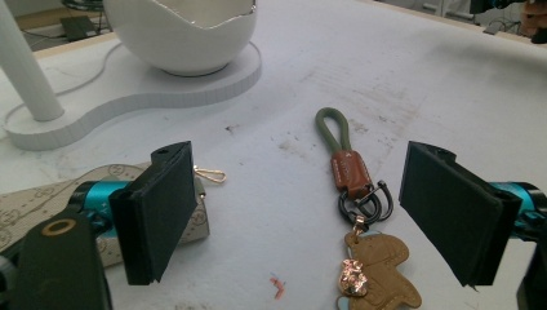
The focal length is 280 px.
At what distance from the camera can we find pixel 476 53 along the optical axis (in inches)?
16.38

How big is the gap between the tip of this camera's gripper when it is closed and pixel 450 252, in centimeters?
5.7

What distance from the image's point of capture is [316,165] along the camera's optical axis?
217 mm

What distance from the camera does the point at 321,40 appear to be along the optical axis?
1.341 feet

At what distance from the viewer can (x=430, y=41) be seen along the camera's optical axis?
17.20 inches

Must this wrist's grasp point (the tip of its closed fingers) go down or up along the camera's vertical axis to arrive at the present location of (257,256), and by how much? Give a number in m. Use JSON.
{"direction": "down", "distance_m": 0.050}

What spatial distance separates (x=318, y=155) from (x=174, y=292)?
139 millimetres

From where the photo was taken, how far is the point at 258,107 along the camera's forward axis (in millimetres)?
269

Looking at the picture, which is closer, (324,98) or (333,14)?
(324,98)

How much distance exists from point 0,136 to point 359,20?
51.4cm

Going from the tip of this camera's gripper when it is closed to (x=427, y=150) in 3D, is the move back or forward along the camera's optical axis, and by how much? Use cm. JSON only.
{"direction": "back", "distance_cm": 2.0}

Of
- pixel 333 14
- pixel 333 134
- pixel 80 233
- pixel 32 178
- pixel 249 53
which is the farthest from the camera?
pixel 333 14

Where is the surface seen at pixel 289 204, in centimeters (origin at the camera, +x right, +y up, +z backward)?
(1.1, -3.3, -18.8)

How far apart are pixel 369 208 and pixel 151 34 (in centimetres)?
21.4

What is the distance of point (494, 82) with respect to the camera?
34.9cm

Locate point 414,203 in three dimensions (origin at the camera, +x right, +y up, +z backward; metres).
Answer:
(0.050, -0.017, -0.099)

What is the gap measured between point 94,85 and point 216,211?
0.586 ft

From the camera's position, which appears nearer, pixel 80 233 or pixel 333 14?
pixel 80 233

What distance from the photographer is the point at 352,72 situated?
0.338m

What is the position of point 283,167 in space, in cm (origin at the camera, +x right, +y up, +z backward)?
(0.7, -0.9, -21.3)

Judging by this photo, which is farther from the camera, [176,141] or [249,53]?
[249,53]

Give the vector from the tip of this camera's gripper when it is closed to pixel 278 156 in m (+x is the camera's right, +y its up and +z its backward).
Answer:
(-0.006, 0.006, -0.108)

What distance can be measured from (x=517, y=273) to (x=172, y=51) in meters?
0.287

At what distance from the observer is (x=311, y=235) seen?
0.564 ft

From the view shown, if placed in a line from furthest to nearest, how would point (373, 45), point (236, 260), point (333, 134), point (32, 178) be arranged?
point (373, 45) → point (333, 134) → point (32, 178) → point (236, 260)

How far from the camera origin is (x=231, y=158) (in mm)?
217

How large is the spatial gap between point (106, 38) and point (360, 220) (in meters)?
0.399
